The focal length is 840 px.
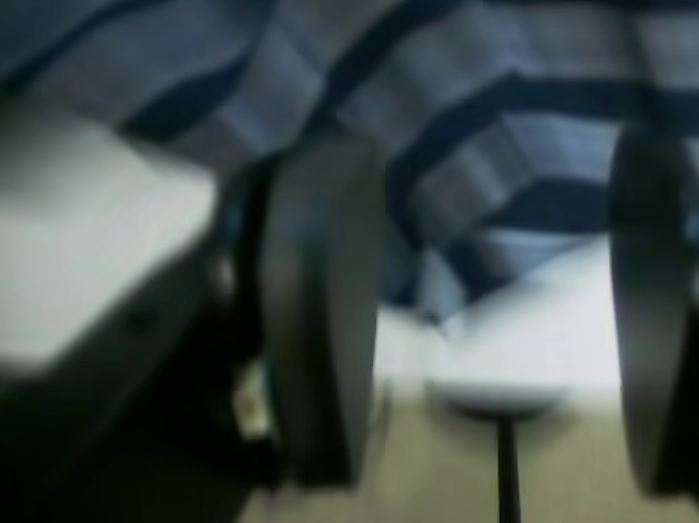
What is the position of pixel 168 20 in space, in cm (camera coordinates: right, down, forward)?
(-4.2, -5.9, 21.2)

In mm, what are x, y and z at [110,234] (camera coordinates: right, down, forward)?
(-65, -7, 246)

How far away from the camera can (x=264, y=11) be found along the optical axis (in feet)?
0.703

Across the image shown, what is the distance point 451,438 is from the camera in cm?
101.7

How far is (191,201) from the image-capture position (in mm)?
239

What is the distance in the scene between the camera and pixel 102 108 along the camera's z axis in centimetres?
21.8

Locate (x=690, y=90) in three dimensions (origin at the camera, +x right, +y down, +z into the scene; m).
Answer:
(0.085, -0.043, 0.197)

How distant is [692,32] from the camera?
0.633 ft

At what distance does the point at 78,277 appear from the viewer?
25.1 cm

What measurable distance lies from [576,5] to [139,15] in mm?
106

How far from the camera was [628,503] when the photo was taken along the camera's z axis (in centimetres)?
101.9

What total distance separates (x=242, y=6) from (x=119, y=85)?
0.036 meters

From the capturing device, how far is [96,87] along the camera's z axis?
217 millimetres

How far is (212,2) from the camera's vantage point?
0.212m
